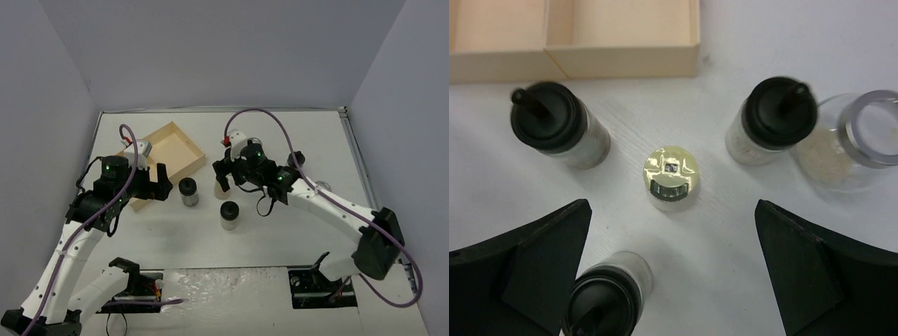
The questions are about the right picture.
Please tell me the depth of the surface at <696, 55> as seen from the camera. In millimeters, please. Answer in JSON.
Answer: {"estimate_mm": 307}
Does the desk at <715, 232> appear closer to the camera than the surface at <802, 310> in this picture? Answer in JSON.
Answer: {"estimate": false}
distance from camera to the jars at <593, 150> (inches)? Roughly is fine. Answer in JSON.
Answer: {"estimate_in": 12}
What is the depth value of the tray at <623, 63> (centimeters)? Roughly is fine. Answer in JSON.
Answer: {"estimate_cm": 32}
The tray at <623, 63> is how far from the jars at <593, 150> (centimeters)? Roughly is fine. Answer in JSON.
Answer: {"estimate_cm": 11}
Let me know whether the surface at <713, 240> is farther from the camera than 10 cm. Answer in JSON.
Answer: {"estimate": true}
